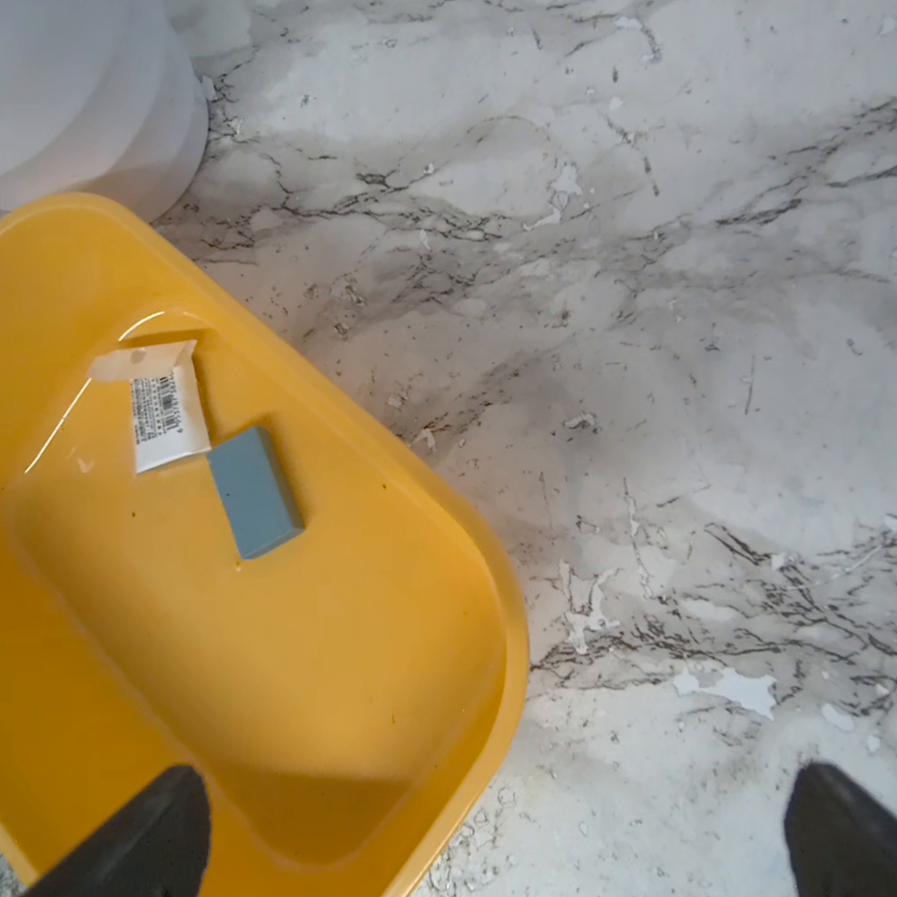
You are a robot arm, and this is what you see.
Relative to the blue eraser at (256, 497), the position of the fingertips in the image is lower.
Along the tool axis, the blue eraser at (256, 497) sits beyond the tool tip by 14.6 cm.
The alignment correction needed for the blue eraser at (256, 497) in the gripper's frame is 9.1 cm left and 3.3 cm down.
